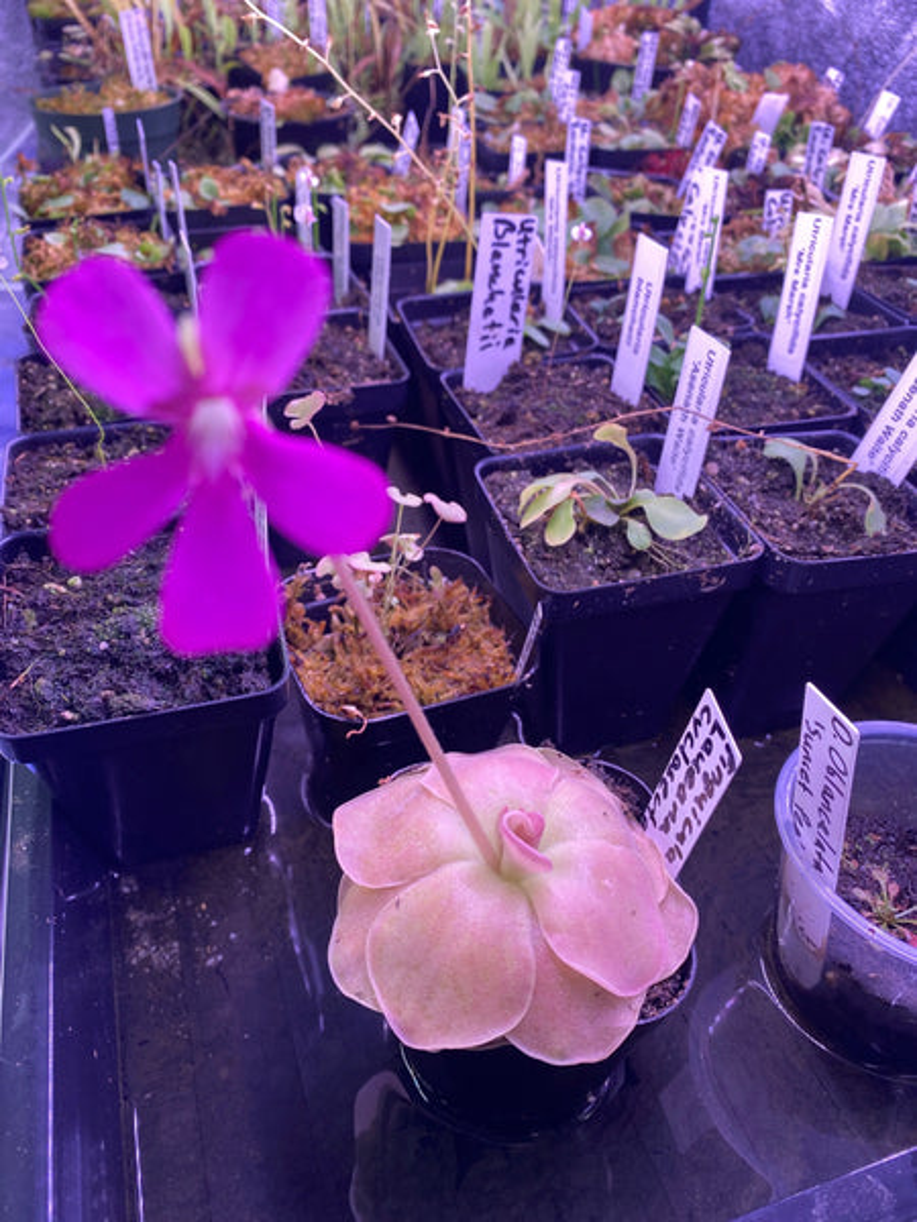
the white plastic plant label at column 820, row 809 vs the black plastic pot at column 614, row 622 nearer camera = the white plastic plant label
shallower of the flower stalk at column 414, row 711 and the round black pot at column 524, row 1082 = the flower stalk
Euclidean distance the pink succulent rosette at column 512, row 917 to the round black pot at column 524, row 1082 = 1.5 inches
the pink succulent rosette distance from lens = 9.9 inches
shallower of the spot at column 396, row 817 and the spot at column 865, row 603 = the spot at column 396, row 817
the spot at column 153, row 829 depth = 12.8 inches
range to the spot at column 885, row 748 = 12.3 inches
